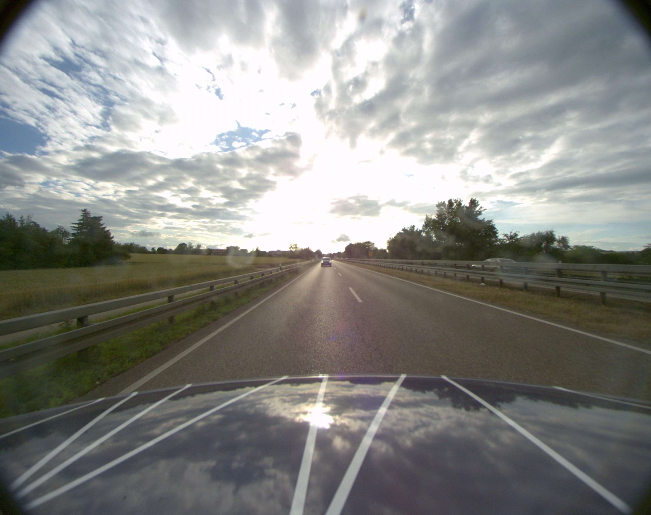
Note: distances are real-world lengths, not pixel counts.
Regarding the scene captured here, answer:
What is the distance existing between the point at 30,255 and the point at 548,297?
48021 millimetres

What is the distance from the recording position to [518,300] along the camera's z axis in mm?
7493

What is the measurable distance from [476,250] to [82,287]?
3973 cm

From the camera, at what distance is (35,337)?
293 centimetres

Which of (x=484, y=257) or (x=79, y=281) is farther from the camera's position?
(x=484, y=257)

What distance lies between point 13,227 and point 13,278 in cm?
1769

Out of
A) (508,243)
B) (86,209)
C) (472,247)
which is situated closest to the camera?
(508,243)

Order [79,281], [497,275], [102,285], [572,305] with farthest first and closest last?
[79,281], [102,285], [497,275], [572,305]

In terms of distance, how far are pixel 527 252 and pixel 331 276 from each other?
22.1 metres

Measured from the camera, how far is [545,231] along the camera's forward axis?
74318 millimetres

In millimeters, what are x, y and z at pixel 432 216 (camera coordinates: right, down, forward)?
(20487, -8429, 44261)

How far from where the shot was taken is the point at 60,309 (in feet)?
35.7

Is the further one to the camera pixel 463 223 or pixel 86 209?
pixel 86 209

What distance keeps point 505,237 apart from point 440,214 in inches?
429

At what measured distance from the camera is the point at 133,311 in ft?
14.4

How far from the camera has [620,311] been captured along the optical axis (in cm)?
661

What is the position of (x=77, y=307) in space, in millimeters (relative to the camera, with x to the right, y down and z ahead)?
(-12418, 2373, 11370)

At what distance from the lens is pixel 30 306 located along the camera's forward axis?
34.2 ft

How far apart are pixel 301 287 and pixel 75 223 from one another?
47.4 meters

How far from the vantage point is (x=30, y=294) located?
1082 centimetres

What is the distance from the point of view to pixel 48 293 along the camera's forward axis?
11280mm

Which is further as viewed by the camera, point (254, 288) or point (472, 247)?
point (472, 247)

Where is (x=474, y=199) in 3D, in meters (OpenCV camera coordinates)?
(21.74, -8.96, 33.75)
